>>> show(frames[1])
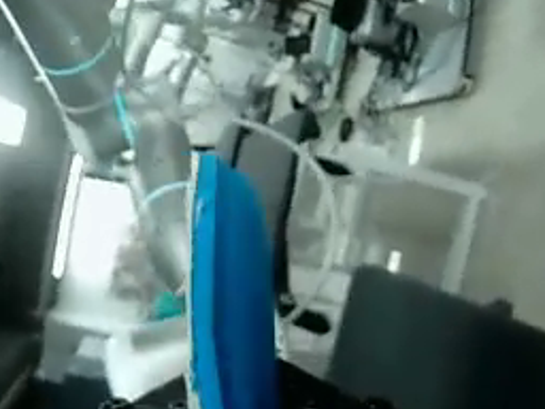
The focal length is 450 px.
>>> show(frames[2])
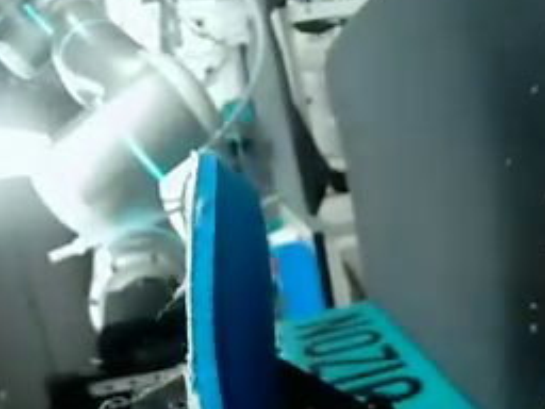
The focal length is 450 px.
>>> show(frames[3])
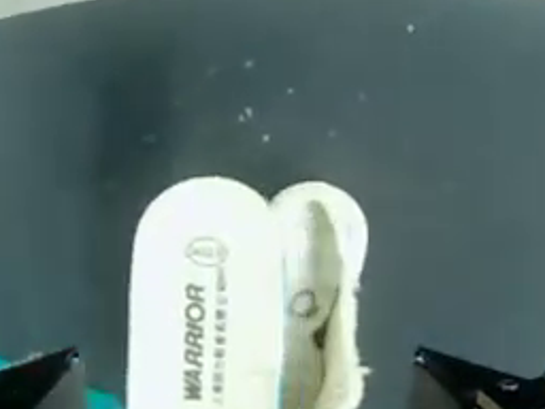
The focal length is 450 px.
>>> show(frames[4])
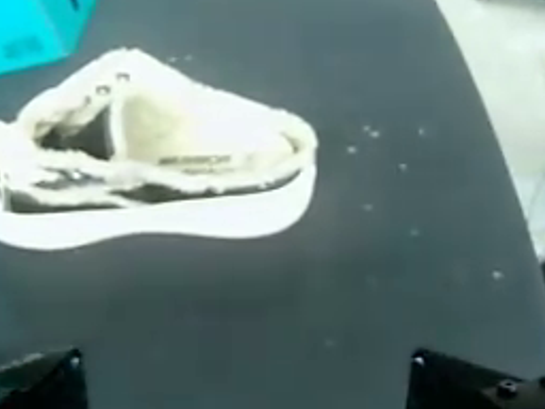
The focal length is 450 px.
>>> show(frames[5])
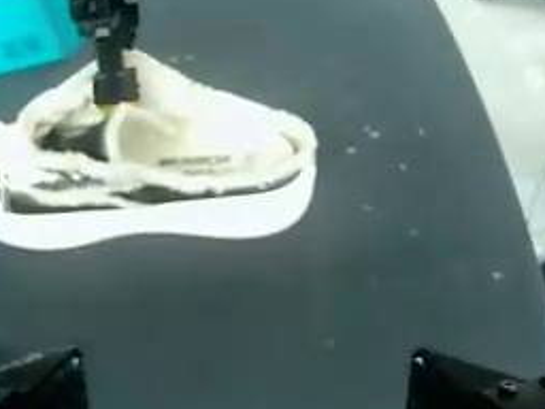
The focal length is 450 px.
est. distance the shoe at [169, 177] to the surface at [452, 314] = 0.6 feet
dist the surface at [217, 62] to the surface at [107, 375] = 0.9 feet
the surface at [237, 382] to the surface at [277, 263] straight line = 0.3 feet
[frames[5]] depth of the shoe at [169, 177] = 0.8 feet
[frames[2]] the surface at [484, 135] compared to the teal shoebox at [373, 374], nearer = The surface at [484, 135]
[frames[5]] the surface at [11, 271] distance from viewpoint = 1.0 feet
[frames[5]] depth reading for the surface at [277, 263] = 0.9 feet
